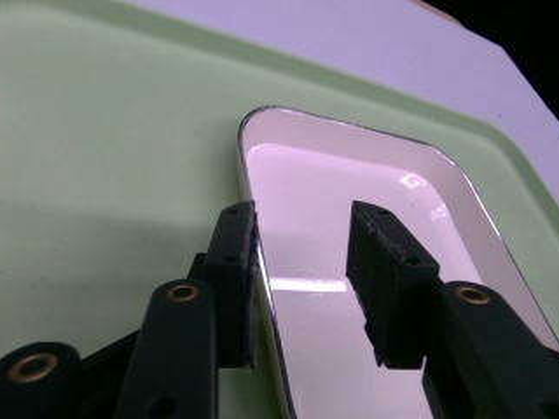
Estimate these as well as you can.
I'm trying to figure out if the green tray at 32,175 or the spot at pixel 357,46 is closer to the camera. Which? green tray at 32,175
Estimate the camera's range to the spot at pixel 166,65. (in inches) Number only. 7.4
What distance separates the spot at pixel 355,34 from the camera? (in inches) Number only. 13.1
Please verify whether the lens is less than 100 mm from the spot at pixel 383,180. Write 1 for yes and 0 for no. 0
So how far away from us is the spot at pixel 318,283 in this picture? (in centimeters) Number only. 16.1
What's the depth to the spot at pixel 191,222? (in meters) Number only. 0.147
